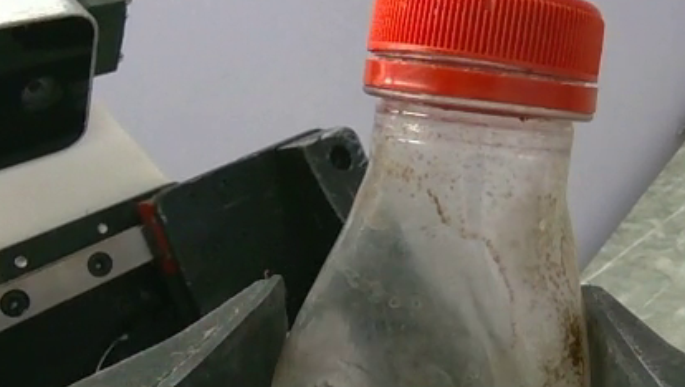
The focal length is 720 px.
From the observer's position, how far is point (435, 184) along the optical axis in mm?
112

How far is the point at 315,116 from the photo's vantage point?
0.609 metres

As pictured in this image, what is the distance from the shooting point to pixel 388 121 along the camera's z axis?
11.7 cm

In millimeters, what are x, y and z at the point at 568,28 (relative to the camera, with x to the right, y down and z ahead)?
(35, -26, 108)

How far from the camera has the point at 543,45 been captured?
0.107 meters

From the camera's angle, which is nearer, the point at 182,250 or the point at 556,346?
the point at 556,346

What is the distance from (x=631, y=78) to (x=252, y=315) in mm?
731

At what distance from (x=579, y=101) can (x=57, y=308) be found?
0.424ft

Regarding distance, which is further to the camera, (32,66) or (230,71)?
(230,71)

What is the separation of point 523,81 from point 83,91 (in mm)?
113

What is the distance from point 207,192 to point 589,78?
4.34 inches

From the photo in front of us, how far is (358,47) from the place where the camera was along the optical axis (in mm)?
618

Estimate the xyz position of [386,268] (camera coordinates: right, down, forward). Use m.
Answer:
(0.007, 0.012, 0.114)

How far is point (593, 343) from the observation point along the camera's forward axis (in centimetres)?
12.0

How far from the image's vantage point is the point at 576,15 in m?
0.109

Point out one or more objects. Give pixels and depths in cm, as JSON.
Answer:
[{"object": "red cap", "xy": [483, 42], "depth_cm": 10.6}, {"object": "bottle", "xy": [455, 311], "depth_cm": 11.0}]

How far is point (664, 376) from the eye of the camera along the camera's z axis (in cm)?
8.8

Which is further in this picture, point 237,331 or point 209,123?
point 209,123
